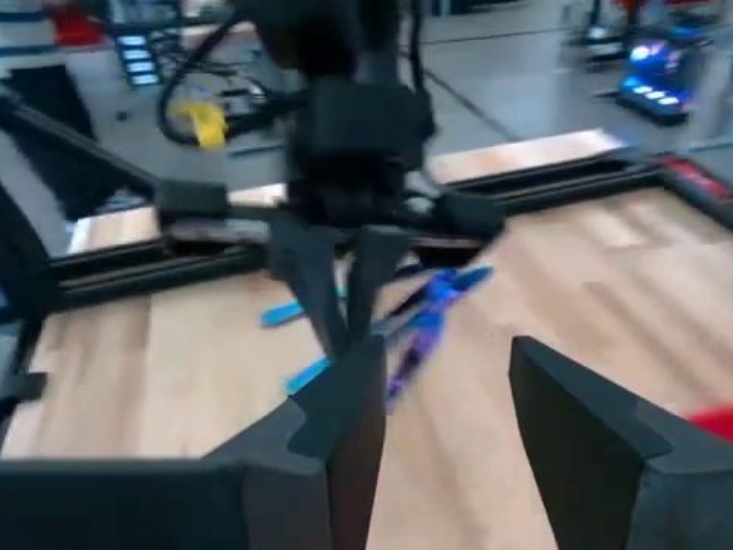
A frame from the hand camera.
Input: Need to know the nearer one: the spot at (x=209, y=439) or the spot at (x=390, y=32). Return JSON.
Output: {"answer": "spot at (x=390, y=32)"}
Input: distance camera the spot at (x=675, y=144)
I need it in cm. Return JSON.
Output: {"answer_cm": 291.4}
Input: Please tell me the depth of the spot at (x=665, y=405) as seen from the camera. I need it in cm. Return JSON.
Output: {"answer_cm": 36.7}
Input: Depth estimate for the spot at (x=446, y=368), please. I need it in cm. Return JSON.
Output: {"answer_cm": 41.6}
